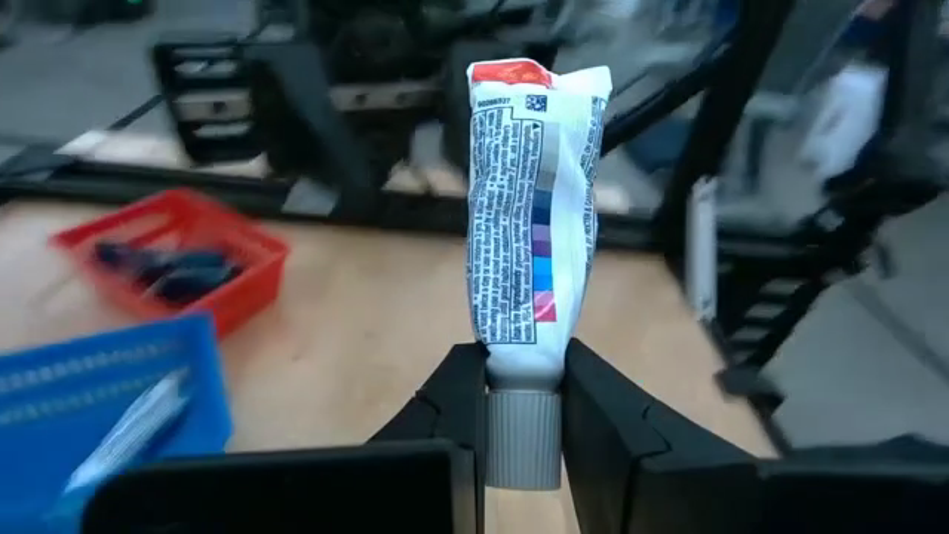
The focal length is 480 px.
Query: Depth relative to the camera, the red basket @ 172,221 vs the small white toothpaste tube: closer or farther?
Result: Farther.
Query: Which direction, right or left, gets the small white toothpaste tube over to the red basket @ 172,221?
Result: Left.
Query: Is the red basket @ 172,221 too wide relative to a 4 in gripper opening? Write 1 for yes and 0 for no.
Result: 1
